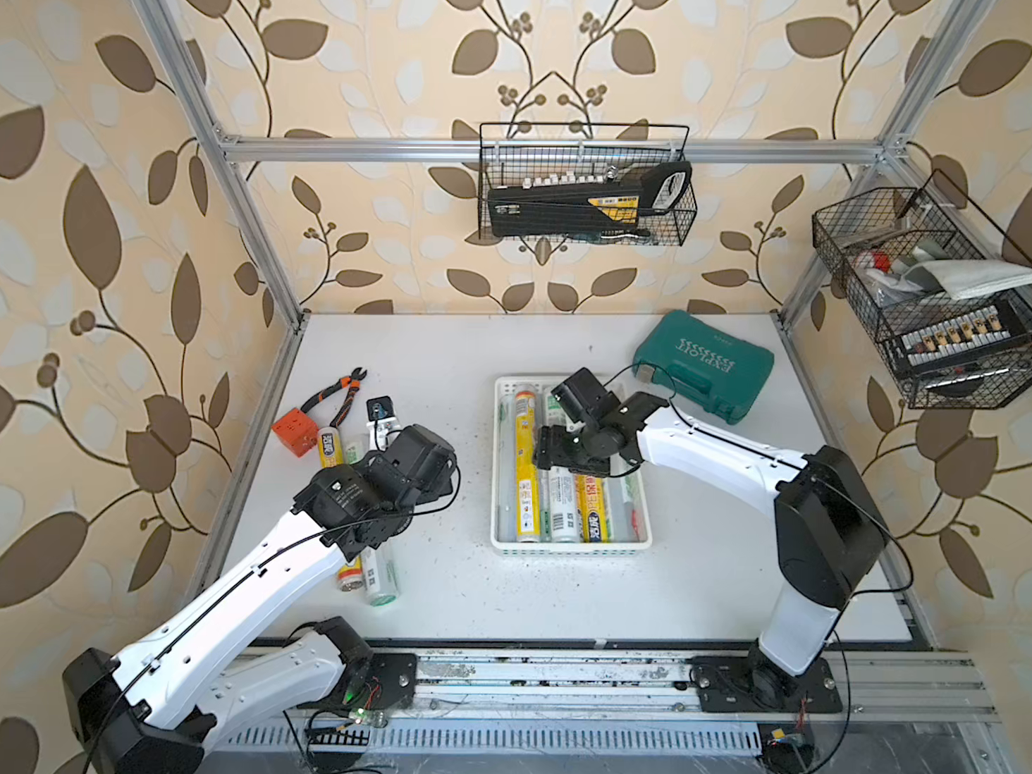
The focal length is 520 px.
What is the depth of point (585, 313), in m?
1.255
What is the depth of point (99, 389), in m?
0.695
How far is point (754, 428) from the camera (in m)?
1.040
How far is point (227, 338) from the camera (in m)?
0.994
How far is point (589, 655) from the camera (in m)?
0.783
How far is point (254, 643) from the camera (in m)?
0.459
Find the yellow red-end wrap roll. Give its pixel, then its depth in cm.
(350, 576), 82.5 cm
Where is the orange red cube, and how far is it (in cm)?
(295, 430), 96.9 cm
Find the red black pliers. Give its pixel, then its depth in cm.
(352, 382), 109.1 cm
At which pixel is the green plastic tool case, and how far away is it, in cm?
(683, 350), 109.6 cm
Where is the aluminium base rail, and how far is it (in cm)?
(462, 679), 76.6 cm
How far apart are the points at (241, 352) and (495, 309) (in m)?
0.561
